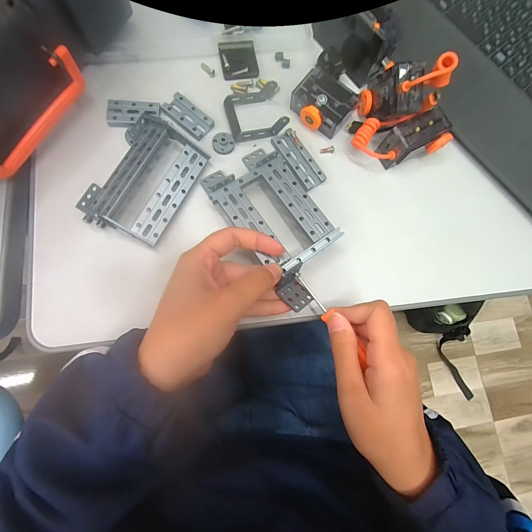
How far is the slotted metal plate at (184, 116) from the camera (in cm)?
28.2
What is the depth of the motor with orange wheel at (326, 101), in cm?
28.7
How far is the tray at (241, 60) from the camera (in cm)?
29.8
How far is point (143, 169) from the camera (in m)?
0.235
